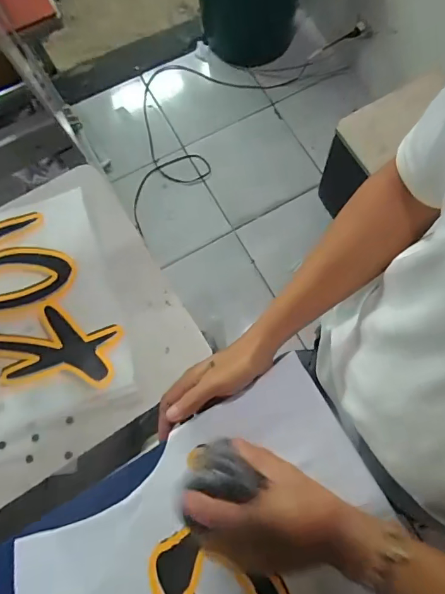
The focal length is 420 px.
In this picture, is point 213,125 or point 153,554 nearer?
point 153,554

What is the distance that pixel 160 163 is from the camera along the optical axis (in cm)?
153.5

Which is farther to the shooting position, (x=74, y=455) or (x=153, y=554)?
(x=74, y=455)

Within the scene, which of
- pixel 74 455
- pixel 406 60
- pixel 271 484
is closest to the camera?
pixel 271 484

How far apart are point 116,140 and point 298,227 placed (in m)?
0.72

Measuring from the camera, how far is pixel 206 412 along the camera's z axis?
1.577 ft

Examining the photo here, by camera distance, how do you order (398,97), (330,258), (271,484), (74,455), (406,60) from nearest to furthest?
(271,484) → (330,258) → (74,455) → (398,97) → (406,60)

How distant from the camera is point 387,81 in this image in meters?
1.48

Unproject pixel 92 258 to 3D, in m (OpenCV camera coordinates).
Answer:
(-0.195, -0.064, 0.675)

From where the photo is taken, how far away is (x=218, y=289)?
1431mm

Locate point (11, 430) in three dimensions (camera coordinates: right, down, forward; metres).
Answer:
(-0.279, 0.176, 0.617)

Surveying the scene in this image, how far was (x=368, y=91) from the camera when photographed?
59.99 inches

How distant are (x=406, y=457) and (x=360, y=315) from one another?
0.606 feet

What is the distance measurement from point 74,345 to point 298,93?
4.442 ft

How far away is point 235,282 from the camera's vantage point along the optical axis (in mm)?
1435

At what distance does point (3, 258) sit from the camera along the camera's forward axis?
0.68 m

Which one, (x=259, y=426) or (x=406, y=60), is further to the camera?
(x=406, y=60)

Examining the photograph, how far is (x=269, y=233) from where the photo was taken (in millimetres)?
1425

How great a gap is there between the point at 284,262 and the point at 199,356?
850mm

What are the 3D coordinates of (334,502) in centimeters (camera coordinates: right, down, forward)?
(10.6, 18.6, 39.0)

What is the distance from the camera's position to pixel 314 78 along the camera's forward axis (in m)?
1.52

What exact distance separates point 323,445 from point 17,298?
484 millimetres

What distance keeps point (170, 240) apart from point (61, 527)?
1065mm
